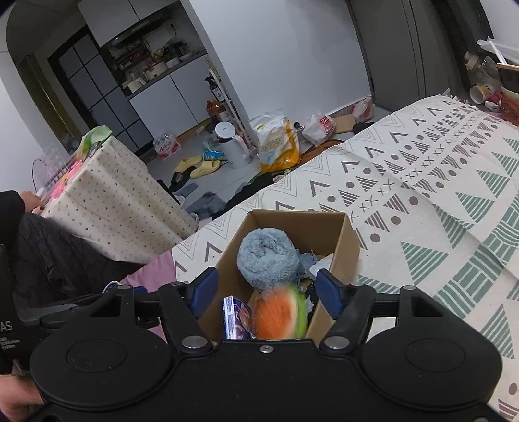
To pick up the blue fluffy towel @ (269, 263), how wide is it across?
Something like 3.1 inches.
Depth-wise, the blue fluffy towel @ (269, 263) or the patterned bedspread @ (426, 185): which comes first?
The blue fluffy towel is closer to the camera.
